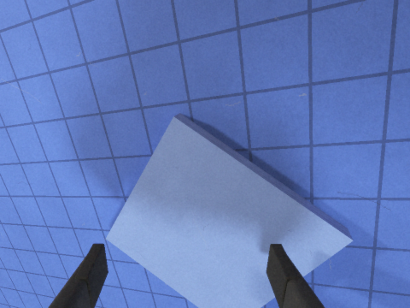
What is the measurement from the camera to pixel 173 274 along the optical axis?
16.1 centimetres

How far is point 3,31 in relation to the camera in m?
0.14

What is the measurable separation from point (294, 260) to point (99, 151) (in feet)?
0.44

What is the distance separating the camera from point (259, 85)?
11.4 cm

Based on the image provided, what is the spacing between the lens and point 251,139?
0.408 ft

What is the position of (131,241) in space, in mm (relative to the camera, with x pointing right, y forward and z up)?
(-51, 160, -60)

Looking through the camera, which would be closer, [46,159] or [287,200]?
[287,200]

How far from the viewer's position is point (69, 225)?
0.18 metres

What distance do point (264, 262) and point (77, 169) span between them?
5.37 inches

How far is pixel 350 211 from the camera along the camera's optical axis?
125mm

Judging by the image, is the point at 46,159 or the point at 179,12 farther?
the point at 46,159

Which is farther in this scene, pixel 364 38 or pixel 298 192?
pixel 298 192

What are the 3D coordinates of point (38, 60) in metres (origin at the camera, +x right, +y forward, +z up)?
(-0.103, 0.140, 0.057)

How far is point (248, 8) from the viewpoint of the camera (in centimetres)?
10.4

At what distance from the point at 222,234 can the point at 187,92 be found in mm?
82

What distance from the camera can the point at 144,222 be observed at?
150 millimetres

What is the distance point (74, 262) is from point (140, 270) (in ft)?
0.22
